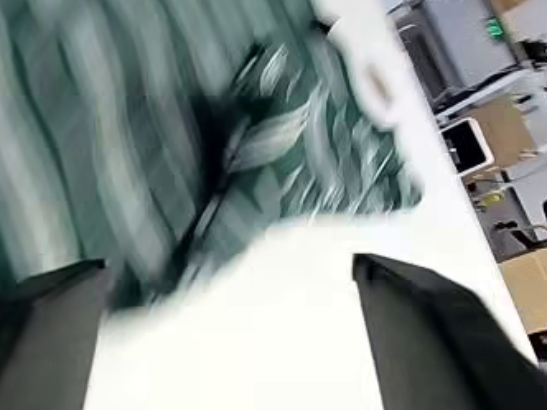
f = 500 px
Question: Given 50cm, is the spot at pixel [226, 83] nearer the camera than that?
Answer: Yes

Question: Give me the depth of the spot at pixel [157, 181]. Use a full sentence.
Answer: Looking through the camera, the spot at pixel [157, 181] is about 17.8cm away.

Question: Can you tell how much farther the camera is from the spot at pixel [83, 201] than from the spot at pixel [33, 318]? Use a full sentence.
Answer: The difference in camera distance, the spot at pixel [83, 201] minus the spot at pixel [33, 318], is 8.0cm.

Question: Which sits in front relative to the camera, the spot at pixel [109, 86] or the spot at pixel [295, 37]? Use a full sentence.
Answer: Comparing how far the spot at pixel [109, 86] and the spot at pixel [295, 37] are from the camera, the nearer is the spot at pixel [109, 86].

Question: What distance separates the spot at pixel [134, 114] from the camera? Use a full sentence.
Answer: Looking through the camera, the spot at pixel [134, 114] is about 18.3cm away.

